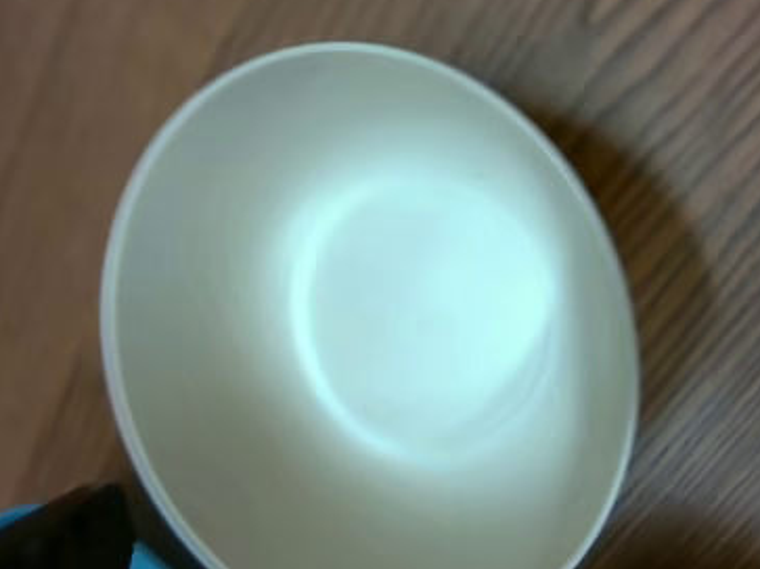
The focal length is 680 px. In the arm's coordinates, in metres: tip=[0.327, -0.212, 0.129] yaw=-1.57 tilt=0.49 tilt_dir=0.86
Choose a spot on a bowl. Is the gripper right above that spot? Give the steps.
Bowl: at (369, 331)
Spot straight below the gripper: (600, 345)
Gap right in the picture: about -0.086 m
Gap up in the picture: about -0.004 m
Picture right, in the arm's axes = (cos(yaw), sin(yaw)) = (cos(-1.57), sin(-1.57)) = (0.001, -1.000)
Picture up, in the arm's axes = (-sin(yaw), cos(yaw)) = (1.000, 0.001)
Move = gap right * picture right + gap up * picture up = -0.086 * (0.001, -1.000) + (-0.004) * (1.000, 0.001) = (-0.004, 0.086) m
Target = tip + move = (0.327, -0.212) + (-0.004, 0.086) = (0.323, -0.126) m
Distance to move = sqrt((-0.004)^2 + 0.086^2) = 0.086 m
Lined up (within 0.02 m)? 0.086 >= 0.02, so no
